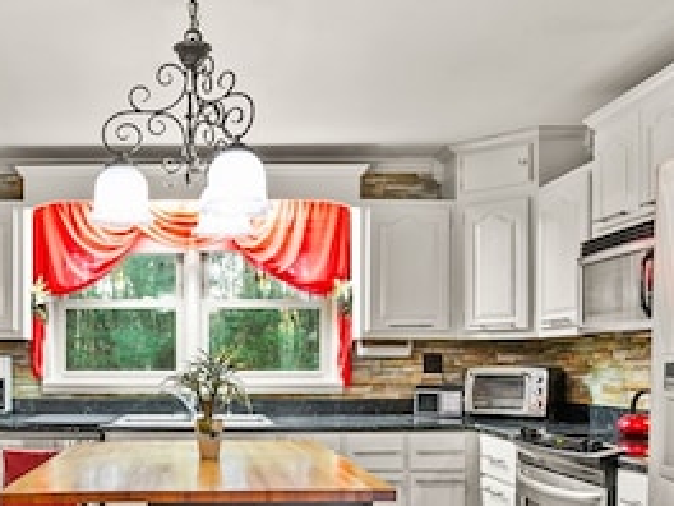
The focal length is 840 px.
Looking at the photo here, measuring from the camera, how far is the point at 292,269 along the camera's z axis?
4843mm

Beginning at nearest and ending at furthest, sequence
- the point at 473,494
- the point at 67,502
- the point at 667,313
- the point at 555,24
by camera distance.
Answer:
the point at 67,502, the point at 667,313, the point at 555,24, the point at 473,494

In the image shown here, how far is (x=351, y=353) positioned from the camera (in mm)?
4998

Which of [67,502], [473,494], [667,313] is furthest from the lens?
[473,494]

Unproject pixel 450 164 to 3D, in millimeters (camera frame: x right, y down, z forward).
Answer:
(612, -482, 5137)

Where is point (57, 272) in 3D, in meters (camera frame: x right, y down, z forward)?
(-1.59, 0.10, 4.61)

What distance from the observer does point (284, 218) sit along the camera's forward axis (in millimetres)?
4835

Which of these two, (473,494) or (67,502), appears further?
(473,494)

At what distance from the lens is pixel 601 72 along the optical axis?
3.89 meters

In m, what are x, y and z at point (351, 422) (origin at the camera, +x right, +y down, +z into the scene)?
(0.07, 0.91, 4.52)

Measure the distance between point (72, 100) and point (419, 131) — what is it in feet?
6.03

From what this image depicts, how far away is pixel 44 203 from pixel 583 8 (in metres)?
2.86

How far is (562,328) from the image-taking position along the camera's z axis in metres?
4.37

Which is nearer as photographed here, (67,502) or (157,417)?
(67,502)

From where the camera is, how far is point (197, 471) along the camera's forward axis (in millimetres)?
2305

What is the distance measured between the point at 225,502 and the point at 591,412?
9.99 ft

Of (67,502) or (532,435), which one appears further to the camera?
(532,435)

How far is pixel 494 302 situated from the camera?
15.7ft

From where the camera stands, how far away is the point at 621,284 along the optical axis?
12.1ft

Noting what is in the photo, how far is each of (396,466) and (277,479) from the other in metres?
2.36

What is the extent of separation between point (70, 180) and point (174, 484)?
9.79 ft

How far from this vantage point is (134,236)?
470cm

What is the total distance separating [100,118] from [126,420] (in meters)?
1.57
